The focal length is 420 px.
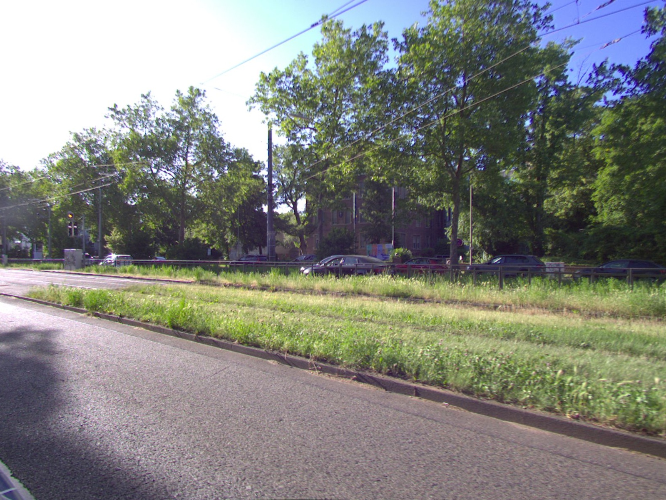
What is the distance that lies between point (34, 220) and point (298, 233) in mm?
49176

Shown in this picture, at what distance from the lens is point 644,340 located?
6277mm

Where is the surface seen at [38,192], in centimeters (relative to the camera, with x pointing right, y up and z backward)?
(-4565, 865, -6118)

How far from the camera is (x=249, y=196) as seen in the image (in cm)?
5601

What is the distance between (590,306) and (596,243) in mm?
27525

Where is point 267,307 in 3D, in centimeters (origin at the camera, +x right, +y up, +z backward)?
(-166, -141, -1043)

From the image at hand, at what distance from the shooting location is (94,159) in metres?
46.4

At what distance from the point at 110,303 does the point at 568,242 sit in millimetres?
37203

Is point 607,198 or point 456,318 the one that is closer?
point 456,318

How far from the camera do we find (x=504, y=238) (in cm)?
3834

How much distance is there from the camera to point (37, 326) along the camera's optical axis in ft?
26.9

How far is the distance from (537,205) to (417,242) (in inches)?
1573

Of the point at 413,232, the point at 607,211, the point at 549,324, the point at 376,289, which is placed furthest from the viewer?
the point at 413,232

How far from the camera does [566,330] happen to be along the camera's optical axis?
7.04 metres

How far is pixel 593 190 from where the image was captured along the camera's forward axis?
51.4 metres

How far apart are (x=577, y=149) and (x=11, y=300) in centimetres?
5735

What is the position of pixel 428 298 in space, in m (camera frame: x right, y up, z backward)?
(2.63, -1.31, -11.74)

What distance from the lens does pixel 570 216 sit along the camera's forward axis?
52063 millimetres

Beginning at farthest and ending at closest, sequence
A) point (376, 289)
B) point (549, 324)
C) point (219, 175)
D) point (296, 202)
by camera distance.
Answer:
point (296, 202) > point (219, 175) > point (376, 289) > point (549, 324)

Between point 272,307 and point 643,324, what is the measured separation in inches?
304

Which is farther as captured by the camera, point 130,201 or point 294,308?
point 130,201

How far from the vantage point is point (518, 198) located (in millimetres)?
41720

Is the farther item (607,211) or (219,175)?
(607,211)
